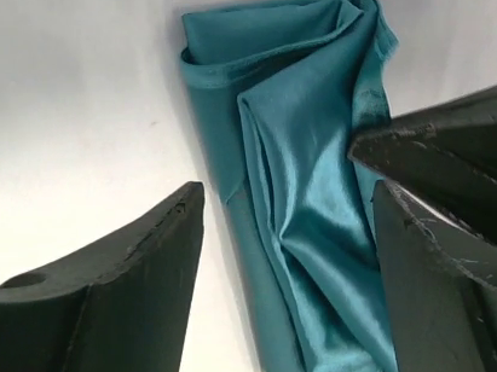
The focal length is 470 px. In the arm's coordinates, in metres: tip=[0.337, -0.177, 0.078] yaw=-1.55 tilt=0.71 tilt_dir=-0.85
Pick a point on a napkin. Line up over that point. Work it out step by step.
Napkin: at (300, 143)
Where the gripper would land: (211, 123)
Error right in the image ~ 0.023 m
Error up in the image ~ -0.003 m
Image right, in the arm's axes = (cos(yaw), sin(yaw)) = (cos(-1.55), sin(-1.55)) = (0.021, -1.000)
Image up, in the arm's axes = (-sin(yaw), cos(yaw)) = (1.000, 0.021)
Move = error right * image right + error up * image up = 0.023 * (0.021, -1.000) + (-0.003) * (1.000, 0.021) = (-0.003, -0.023) m
Goal = tip + move = (0.337, -0.177) + (-0.003, -0.023) = (0.334, -0.200) m
Distance to move = sqrt((-0.003)**2 + (-0.023)**2) = 0.023 m
Lined up before the move (within 0.02 m)? 0.023 >= 0.02, so no
